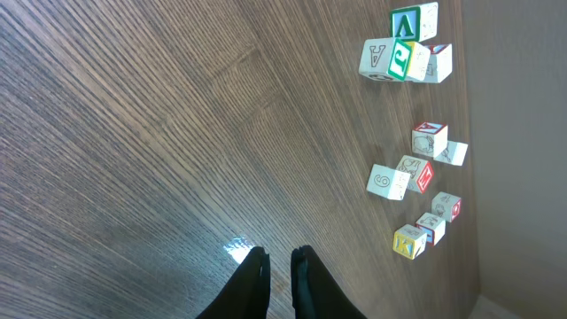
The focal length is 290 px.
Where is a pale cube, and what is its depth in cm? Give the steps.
Position in the image: (446, 203)
Edge pixels: (440, 217), (451, 195)
Apparent size = sqrt((451 - 440)^2 + (217 - 195)^2) = 25 px
Real size: about 3.6 cm
Distance = focal length * real size / apparent size = 290 * 3.6 / 25 = 41.8 cm
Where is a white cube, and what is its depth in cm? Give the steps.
Position in the image: (388, 180)
Edge pixels: (370, 177), (405, 188)
Apparent size = sqrt((405 - 370)^2 + (188 - 177)^2) = 37 px
Real size: about 3.7 cm
Distance = focal length * real size / apparent size = 290 * 3.7 / 37 = 29.0 cm
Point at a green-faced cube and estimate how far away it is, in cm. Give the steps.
Position in the image: (386, 52)
Edge pixels: (362, 54), (408, 64)
Apparent size = sqrt((408 - 362)^2 + (64 - 54)^2) = 47 px
Real size: about 4.0 cm
Distance = focal length * real size / apparent size = 290 * 4.0 / 47 = 24.7 cm
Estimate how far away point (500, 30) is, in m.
0.340
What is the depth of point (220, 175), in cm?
19.6
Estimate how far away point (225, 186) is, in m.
0.201
